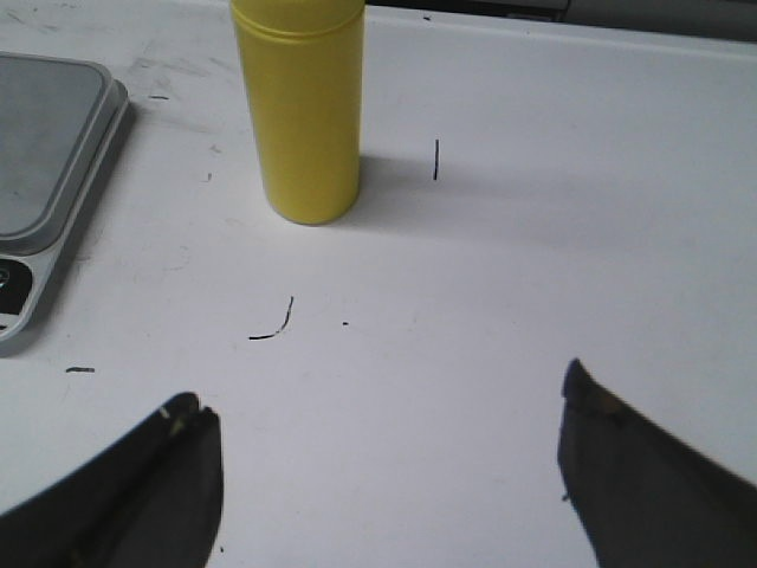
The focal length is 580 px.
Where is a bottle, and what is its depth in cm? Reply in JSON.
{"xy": [301, 46], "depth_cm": 26.4}
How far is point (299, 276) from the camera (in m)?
0.363
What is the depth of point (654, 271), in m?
0.379
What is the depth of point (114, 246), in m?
0.365
